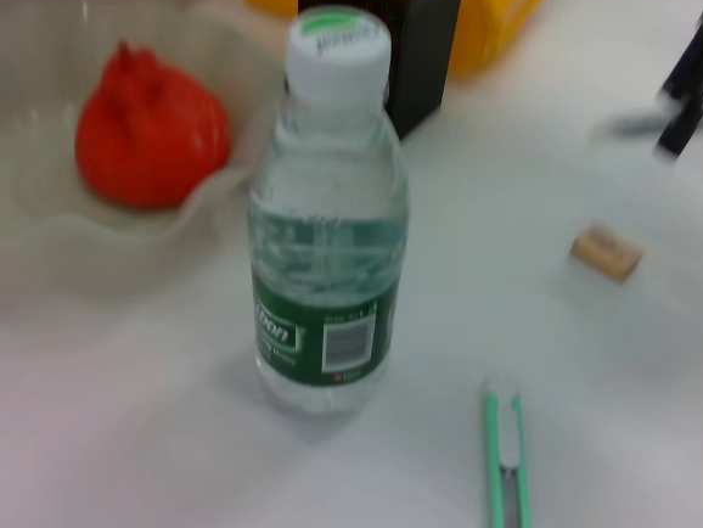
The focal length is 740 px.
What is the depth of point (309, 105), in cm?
21.9
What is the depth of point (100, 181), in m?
0.391
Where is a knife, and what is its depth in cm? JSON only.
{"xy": [505, 456], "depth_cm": 31.4}
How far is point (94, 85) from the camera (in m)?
0.459
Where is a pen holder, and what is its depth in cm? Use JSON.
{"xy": [401, 17], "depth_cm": 39.3}
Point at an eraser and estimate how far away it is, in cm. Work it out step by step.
Location: (607, 252)
Endpoints: (578, 234), (635, 268)
Apparent size = √((635 − 578)² + (268 − 234)²) = 66 px
True size ≈ 3.4 cm
Distance from the camera = focal length × true size / apparent size = 740 × 3.4 / 66 = 38.1 cm
